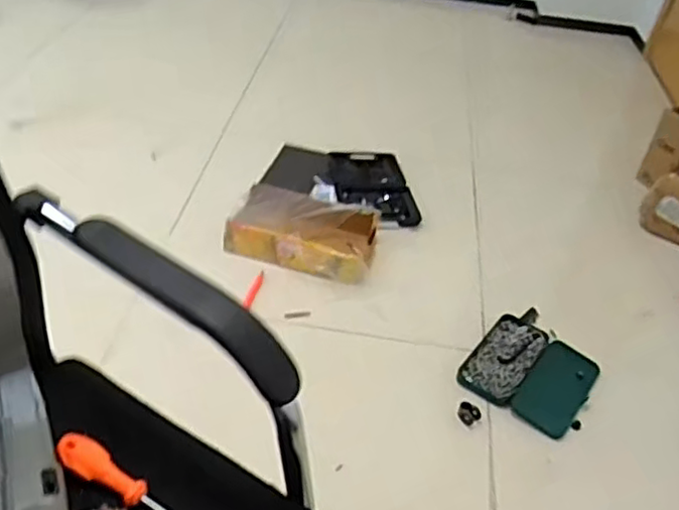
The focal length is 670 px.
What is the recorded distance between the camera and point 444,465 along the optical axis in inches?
48.80

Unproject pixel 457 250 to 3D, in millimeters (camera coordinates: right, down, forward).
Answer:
(299, -11, 1706)

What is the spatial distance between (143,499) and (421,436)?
70.2 cm

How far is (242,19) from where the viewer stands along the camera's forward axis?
110.30 inches

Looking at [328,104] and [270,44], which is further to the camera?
[270,44]

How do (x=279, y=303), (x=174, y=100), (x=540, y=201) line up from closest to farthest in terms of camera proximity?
(x=279, y=303)
(x=540, y=201)
(x=174, y=100)

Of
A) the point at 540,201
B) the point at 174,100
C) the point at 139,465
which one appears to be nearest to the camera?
the point at 139,465

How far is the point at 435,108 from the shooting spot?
2266 millimetres

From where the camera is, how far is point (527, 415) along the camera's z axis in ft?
4.503

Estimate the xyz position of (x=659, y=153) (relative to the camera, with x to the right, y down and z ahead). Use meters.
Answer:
(0.886, -0.280, 1.868)

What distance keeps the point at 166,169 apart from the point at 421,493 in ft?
3.787

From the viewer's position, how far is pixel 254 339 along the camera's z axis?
611 millimetres

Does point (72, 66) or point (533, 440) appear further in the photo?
point (72, 66)

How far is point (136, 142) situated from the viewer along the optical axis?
2.010 m

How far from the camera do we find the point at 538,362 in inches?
57.23

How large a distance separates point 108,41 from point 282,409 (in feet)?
7.401

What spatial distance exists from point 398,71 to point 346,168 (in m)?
0.715

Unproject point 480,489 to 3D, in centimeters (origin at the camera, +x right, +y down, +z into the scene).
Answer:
(25.4, 42.4, 122.1)

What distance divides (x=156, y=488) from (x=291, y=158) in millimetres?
1437

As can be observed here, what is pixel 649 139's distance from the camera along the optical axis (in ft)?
6.385

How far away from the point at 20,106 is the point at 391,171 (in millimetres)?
1165

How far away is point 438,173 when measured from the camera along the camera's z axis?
2114 mm

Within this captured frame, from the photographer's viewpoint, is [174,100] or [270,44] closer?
[174,100]
